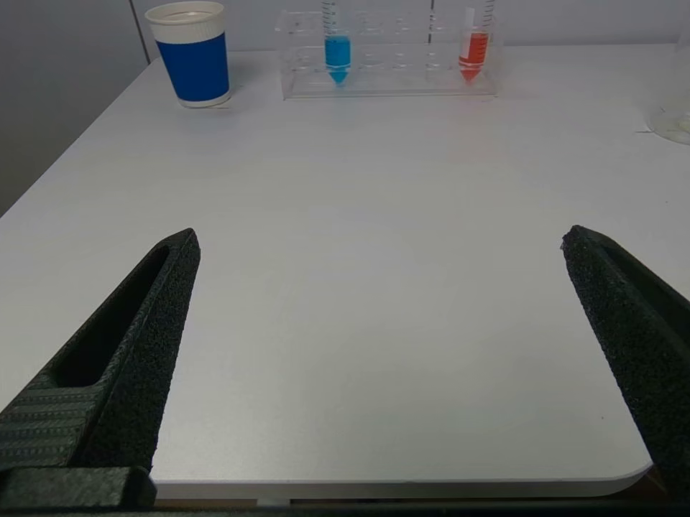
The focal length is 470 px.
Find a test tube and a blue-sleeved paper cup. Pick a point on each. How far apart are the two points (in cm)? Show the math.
Test tube: at (337, 44), depth: about 50.3 cm
Blue-sleeved paper cup: at (187, 22), depth: about 43.8 cm
Offset in the image plane: about 14.2 cm
Depth offset = 50.3 - 43.8 = 6.5 cm
Distance = sqrt(offset in the image plane^2 + depth offset^2) = sqrt(14.2^2 + 6.5^2) = 15.6 cm
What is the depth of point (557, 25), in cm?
64.4
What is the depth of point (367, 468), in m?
0.207
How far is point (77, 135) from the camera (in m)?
0.828
